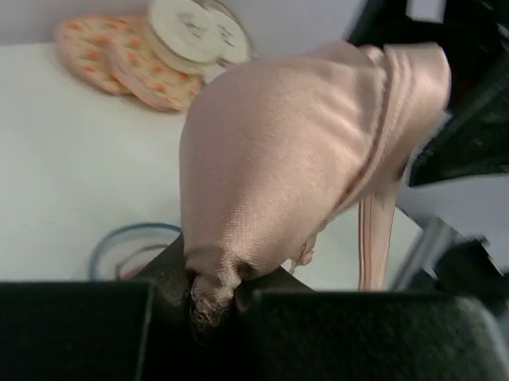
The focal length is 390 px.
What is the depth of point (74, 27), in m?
0.68
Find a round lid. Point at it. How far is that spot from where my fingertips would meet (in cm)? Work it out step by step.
Where the fingertips would meet: at (213, 214), depth ≈ 14.9 cm
Round lid: at (183, 25), depth ≈ 72.5 cm
Forward = object depth - fingertip depth = 72.5 - 14.9 = 57.6 cm
Right of the fingertips ≈ -6.3 cm
Down from the fingertips ≈ -28.6 cm
Total distance = √(forward² + right² + down²) = √(57.6² + (-6.3)² + (-28.6)²) = 64.6 cm
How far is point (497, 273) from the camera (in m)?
0.44
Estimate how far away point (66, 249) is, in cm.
42.2
